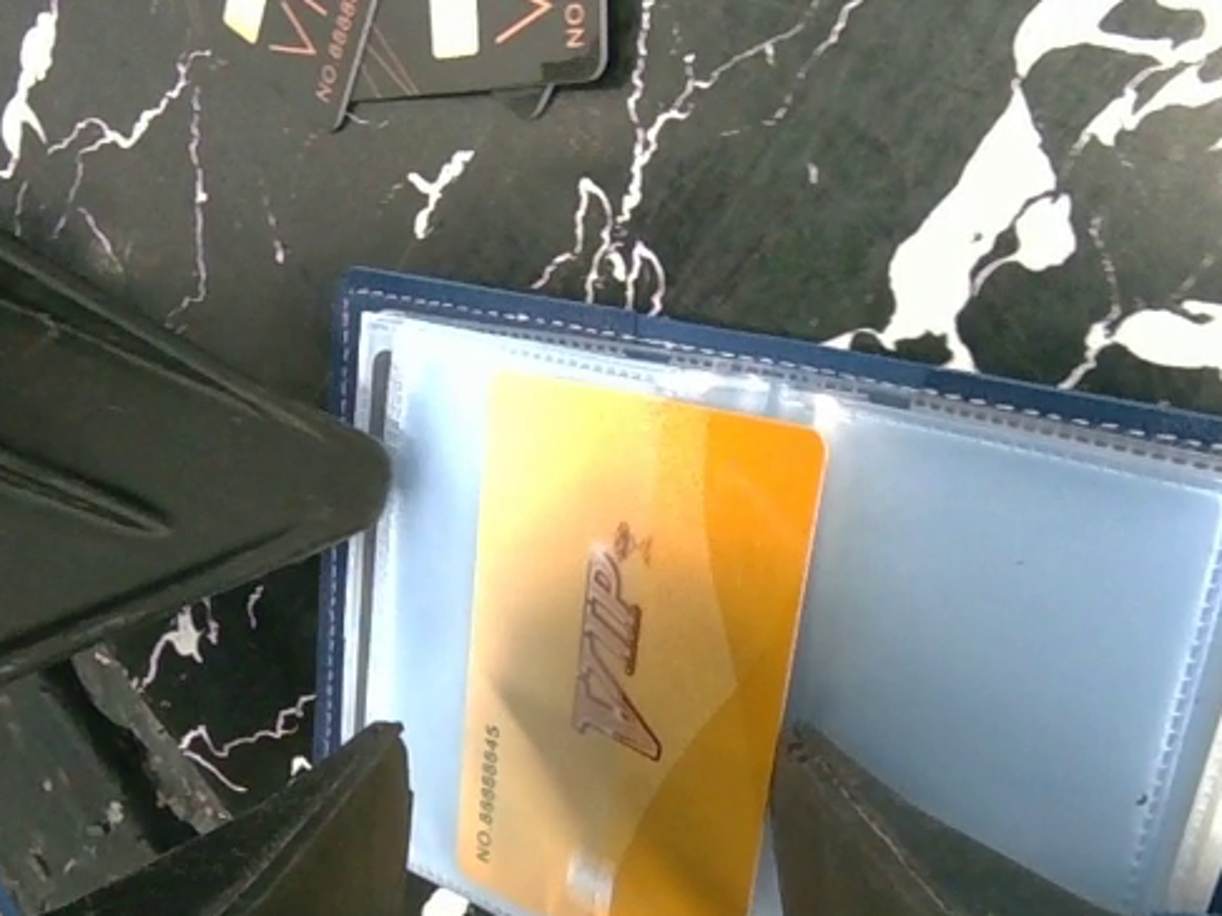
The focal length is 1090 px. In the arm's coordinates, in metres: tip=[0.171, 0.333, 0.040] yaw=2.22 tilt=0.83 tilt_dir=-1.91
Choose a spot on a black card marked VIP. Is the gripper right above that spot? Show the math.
Black card marked VIP: at (307, 63)
Where the gripper would land: (626, 721)
Gap right in the image ≈ -0.066 m
Gap up in the image ≈ 0.099 m
Image right, in the arm's axes = (cos(yaw), sin(yaw)) = (cos(2.22), sin(2.22)) = (-0.605, 0.797)
Image up, in the arm's axes = (-sin(yaw), cos(yaw)) = (-0.797, -0.605)
Move = gap right × image right + gap up × image up = -0.066 × (-0.605, 0.797) + 0.099 × (-0.797, -0.605) = (-0.039, -0.112) m
Goal = tip + move = (0.171, 0.333) + (-0.039, -0.112) = (0.132, 0.221) m
Length of the move = √((-0.039)² + (-0.112)²) = 0.119 m
Lined up (within 0.02 m)? 0.119 ≥ 0.02, so no
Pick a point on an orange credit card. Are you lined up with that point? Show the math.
Orange credit card: at (648, 493)
Where the gripper would land: (626, 721)
Gap right in the image ≈ 0.003 m
Gap up in the image ≈ 0.033 m
Image right, in the arm's axes = (cos(yaw), sin(yaw)) = (cos(2.22), sin(2.22)) = (-0.605, 0.797)
Image up, in the arm's axes = (-sin(yaw), cos(yaw)) = (-0.797, -0.605)
Move = gap right × image right + gap up × image up = 0.003 × (-0.605, 0.797) + 0.033 × (-0.797, -0.605) = (-0.028, -0.018) m
Goal = tip + move = (0.171, 0.333) + (-0.028, -0.018) = (0.143, 0.315) m
Length of the move = √((-0.028)² + (-0.018)²) = 0.033 m
Lined up (within 0.02 m)? 0.033 ≥ 0.02, so no
